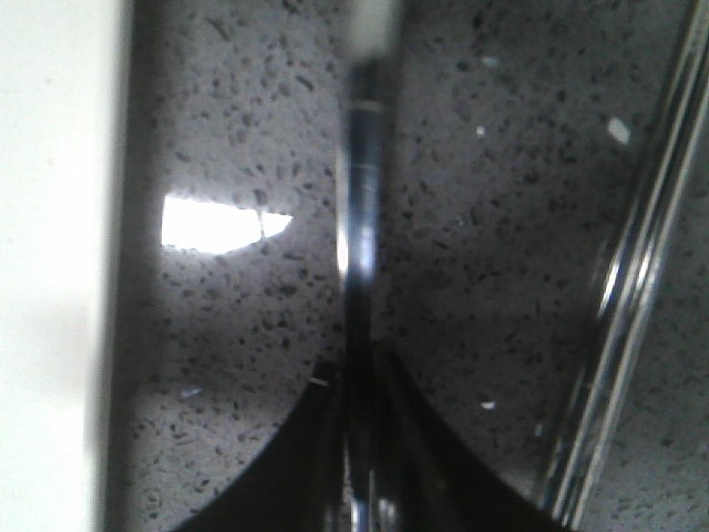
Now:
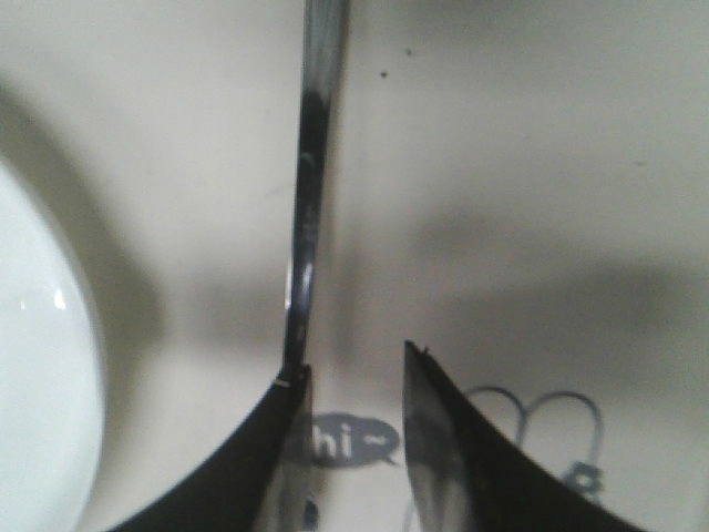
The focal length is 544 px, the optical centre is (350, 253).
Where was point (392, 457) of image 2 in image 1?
out of view
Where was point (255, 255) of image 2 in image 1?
out of view
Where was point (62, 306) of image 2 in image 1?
out of view
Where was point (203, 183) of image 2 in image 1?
out of view
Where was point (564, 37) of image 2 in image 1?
out of view
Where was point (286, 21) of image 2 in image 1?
out of view
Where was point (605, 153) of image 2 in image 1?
out of view
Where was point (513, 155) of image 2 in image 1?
out of view
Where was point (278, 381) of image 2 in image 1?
on the gripper
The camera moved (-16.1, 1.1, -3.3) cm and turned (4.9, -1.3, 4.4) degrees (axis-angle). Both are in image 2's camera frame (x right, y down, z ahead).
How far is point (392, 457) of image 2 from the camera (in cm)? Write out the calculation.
Match in image 1: out of view, so can't triangulate
Depth by eye ≈ 16.1 cm
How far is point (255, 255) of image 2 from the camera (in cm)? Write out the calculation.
Match in image 1: out of view, so can't triangulate
Depth by eye ≈ 14.8 cm
